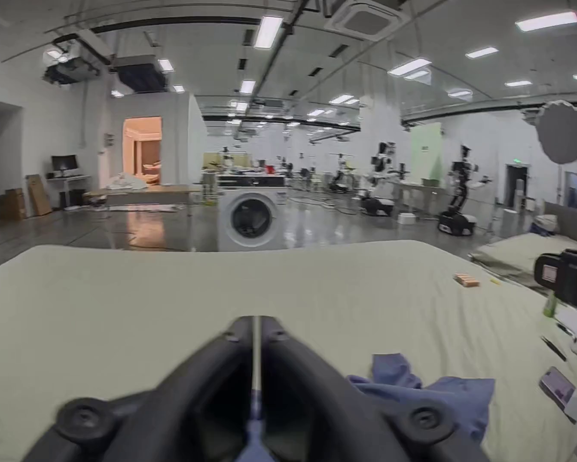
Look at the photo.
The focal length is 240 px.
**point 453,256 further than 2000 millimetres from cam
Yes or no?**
No.

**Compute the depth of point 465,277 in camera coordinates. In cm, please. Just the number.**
77.0

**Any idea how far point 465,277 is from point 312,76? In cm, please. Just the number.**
969.2

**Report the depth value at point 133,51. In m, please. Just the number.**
5.316

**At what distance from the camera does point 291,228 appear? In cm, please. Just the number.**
378.2

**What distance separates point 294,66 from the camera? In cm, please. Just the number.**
790.3

